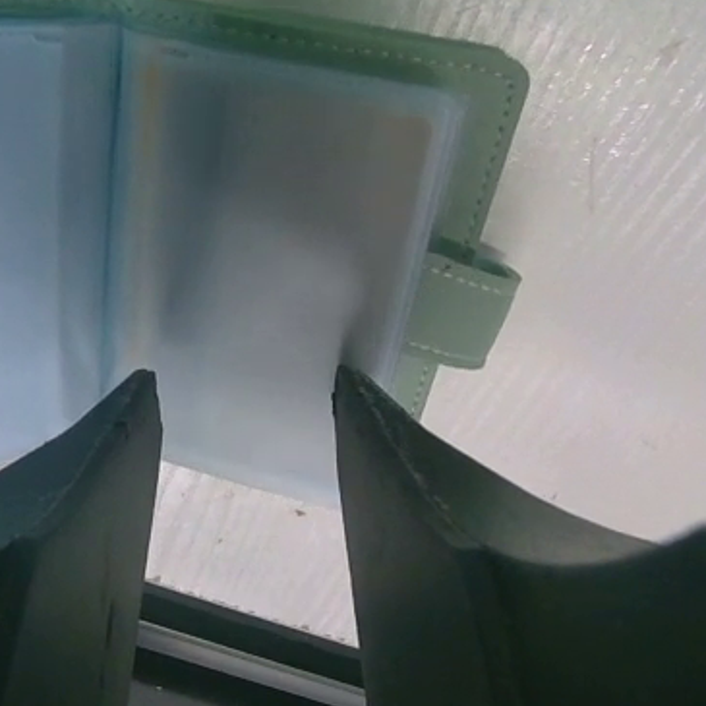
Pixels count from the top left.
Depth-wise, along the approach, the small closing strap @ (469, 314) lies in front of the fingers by 0.015 m.
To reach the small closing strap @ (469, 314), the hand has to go right.
